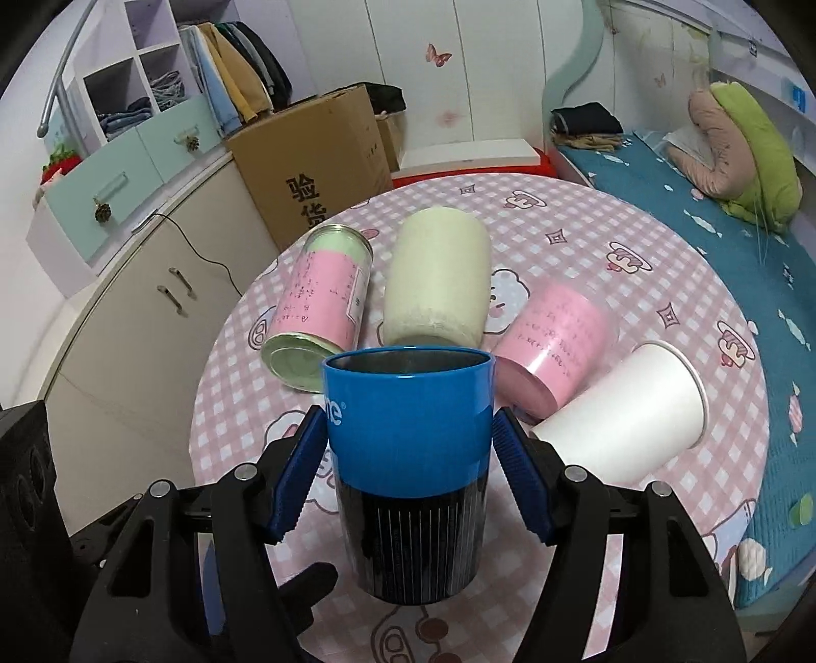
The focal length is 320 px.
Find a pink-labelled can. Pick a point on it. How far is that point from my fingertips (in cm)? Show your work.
Where the fingertips would meet: pixel (409, 418), depth ~ 12.9 cm
Pink-labelled can: pixel (322, 301), depth ~ 20.9 cm
Forward = object depth - fingertip depth = 20.9 - 12.9 = 8.0 cm
Right of the fingertips ~ -5.9 cm
Down from the fingertips ~ -5.7 cm
Straight-line distance = sqrt(forward**2 + right**2 + down**2) = sqrt(8.0**2 + (-5.9)**2 + (-5.7)**2) = 11.5 cm
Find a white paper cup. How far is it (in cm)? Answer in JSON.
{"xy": [628, 413], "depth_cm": 11.9}
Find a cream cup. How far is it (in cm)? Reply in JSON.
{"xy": [439, 276], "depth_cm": 19.2}
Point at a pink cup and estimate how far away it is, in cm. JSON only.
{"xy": [556, 342], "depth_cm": 15.8}
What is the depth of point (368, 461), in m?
0.091
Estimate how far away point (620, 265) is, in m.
0.253
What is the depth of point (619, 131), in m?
0.962
